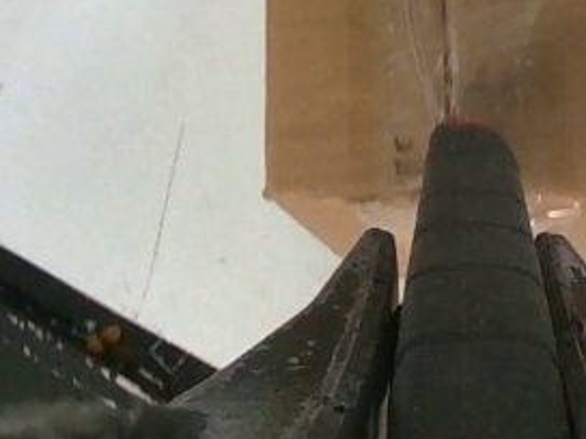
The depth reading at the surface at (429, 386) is nine centimetres.
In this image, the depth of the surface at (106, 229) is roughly thirty-eight centimetres.
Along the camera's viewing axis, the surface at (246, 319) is thirty-six centimetres out.
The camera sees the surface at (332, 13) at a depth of twenty-four centimetres.
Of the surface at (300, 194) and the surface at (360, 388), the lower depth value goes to the surface at (360, 388).
